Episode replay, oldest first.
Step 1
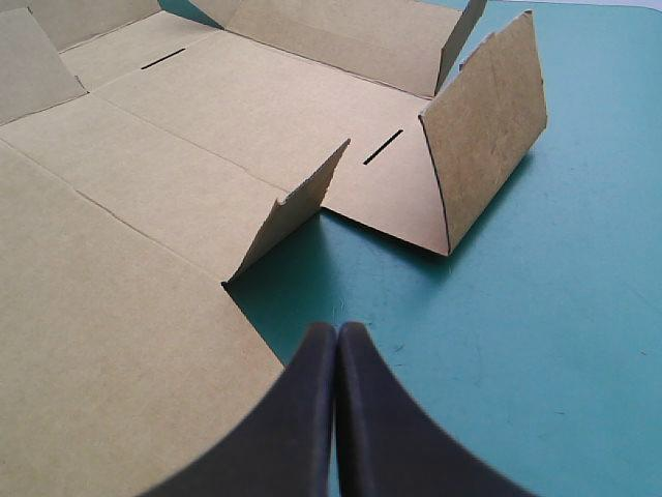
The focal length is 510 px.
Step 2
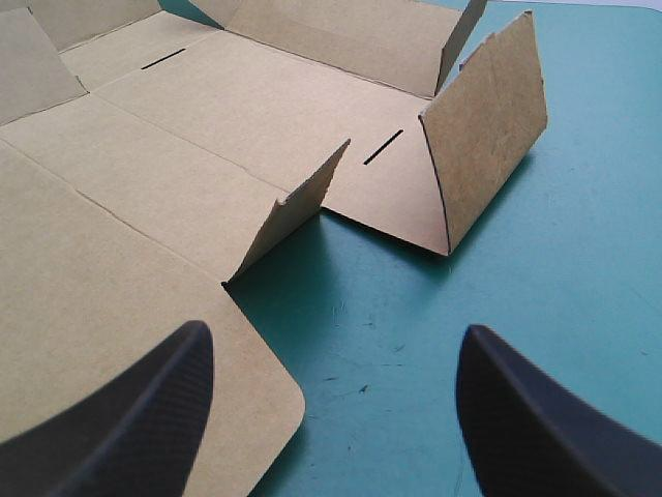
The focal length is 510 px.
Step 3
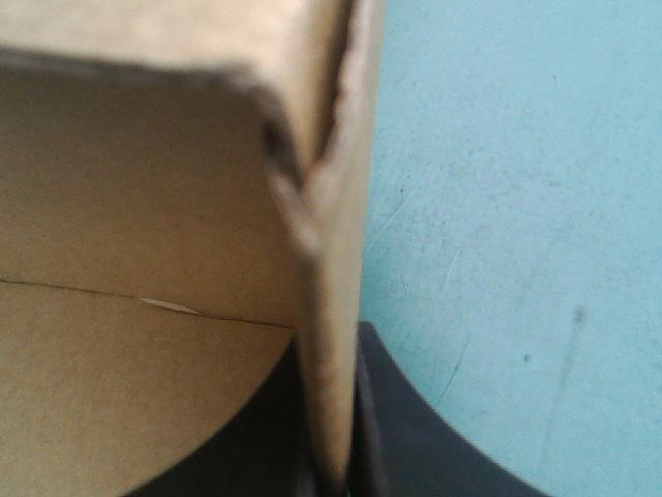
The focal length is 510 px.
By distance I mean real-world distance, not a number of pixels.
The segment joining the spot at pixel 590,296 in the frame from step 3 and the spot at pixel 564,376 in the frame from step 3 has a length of 0.05 meters.
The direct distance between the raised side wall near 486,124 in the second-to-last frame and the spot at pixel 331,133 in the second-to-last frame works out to 0.15 meters.
